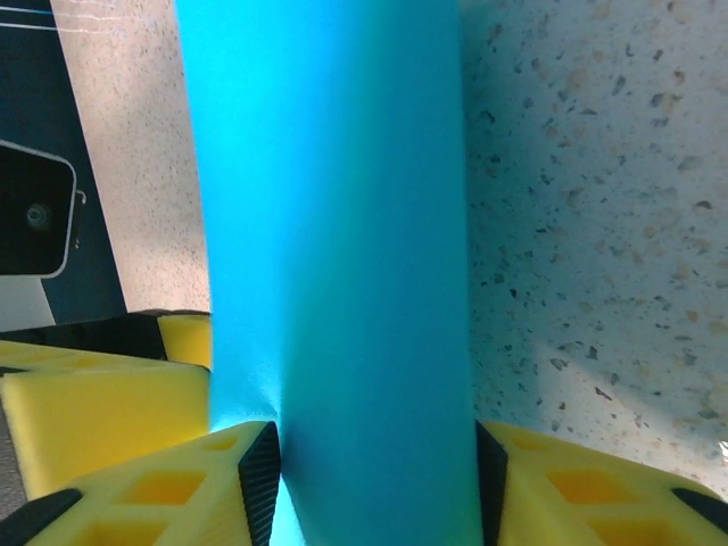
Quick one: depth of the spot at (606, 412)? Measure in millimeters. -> about 107 mm
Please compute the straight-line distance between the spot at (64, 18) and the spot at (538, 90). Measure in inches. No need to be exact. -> about 23 in
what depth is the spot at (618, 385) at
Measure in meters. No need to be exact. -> about 0.10 m
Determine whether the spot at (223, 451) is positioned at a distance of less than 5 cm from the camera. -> no
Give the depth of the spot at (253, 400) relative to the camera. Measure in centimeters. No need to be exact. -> about 9 cm
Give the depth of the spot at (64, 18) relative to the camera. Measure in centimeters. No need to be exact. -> about 49 cm
